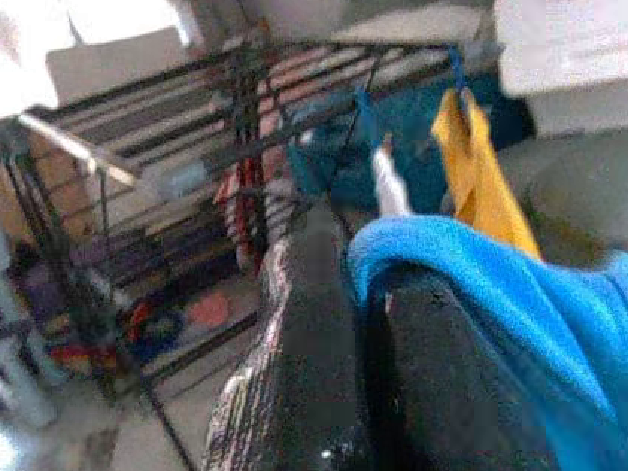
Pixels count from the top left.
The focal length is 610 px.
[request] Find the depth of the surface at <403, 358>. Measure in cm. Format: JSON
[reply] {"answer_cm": 6.8}
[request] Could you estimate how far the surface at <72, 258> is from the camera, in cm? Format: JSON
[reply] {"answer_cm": 122.8}
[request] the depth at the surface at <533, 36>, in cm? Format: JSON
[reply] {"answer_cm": 102.4}
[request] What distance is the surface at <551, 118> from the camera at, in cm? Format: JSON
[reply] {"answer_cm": 113.9}
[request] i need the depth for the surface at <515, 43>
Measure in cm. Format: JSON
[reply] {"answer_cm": 104.0}
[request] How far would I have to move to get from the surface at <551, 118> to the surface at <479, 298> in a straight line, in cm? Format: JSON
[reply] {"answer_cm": 115.6}
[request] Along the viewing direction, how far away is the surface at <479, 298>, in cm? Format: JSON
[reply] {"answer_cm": 8.7}
